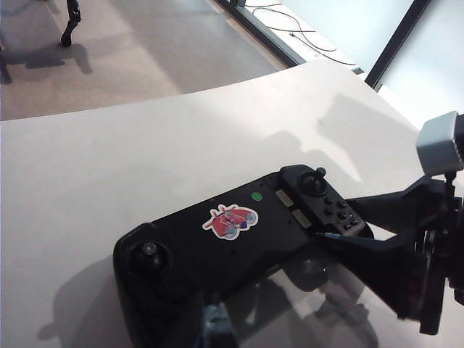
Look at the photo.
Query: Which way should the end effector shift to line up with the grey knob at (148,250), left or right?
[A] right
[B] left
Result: [B]
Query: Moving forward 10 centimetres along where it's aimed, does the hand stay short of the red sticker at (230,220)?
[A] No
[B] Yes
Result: [B]
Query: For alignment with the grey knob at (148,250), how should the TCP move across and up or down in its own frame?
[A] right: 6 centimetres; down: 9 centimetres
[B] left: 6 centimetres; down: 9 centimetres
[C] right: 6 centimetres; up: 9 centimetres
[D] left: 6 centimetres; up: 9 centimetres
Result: [B]
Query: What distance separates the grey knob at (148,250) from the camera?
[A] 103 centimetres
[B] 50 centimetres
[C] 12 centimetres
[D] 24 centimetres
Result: [D]
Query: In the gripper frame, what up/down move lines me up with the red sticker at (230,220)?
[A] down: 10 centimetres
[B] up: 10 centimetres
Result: [A]
